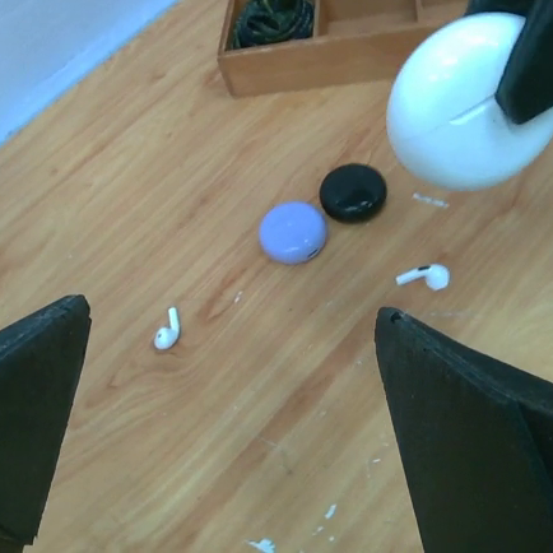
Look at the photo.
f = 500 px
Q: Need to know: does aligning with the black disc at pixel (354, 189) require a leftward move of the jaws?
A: no
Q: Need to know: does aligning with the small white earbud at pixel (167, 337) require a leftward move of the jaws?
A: yes
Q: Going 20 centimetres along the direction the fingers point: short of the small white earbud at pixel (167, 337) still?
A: no
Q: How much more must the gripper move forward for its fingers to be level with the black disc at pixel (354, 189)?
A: approximately 0.188 metres
